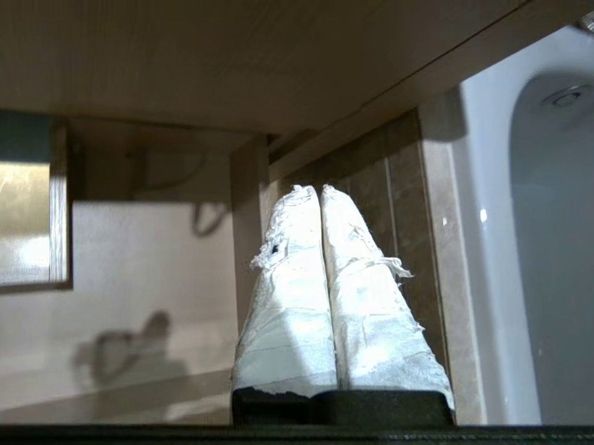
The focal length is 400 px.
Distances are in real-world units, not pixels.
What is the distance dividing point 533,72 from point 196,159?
530 millimetres

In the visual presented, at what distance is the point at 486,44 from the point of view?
341 mm

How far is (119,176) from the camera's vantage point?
61.4 centimetres

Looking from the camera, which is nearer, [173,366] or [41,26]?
[41,26]

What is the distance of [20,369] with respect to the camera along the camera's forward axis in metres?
0.51

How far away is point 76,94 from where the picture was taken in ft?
1.20

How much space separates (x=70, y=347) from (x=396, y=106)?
53.6 cm

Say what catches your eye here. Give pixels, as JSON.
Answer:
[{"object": "white tub", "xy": [585, 259]}]

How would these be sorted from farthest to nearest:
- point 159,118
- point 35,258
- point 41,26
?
point 35,258 → point 159,118 → point 41,26

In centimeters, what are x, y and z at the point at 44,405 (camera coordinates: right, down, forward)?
(-33.7, 24.4, 51.6)

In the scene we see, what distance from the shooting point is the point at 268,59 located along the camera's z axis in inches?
13.24

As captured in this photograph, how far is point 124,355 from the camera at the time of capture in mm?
574

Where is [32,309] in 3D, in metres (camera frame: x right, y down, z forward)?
(-0.361, 0.119, 0.529)

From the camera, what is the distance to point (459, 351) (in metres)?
0.46

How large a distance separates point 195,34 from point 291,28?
0.231 ft

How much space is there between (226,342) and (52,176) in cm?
35.7

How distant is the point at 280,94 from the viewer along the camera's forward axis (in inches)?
16.05

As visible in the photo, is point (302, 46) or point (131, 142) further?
point (131, 142)
